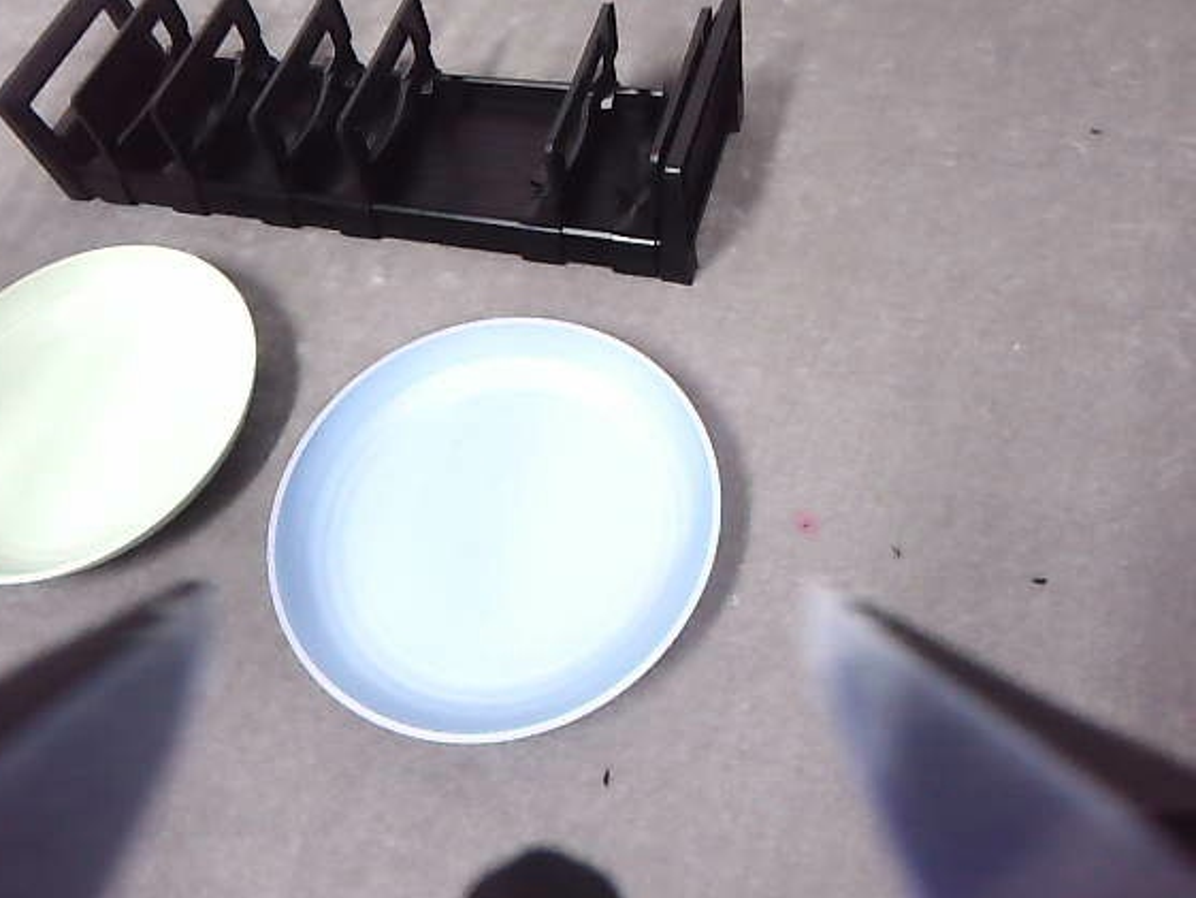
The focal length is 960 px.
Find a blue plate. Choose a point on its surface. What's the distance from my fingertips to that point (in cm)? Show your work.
Where the fingertips would meet: pixel (530, 604), depth ≈ 13.4 cm
Blue plate: pixel (495, 525), depth ≈ 44.2 cm
Ahead = object depth - fingertip depth = 44.2 - 13.4 = 30.8 cm
Right of the fingertips ≈ -1.6 cm
Down from the fingertips ≈ 2.3 cm
Distance = √(ahead² + right² + down²) = √(30.8² + (-1.6)² + 2.3²) = 30.9 cm
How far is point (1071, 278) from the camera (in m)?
0.446
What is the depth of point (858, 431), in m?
0.430
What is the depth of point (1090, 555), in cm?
38.3
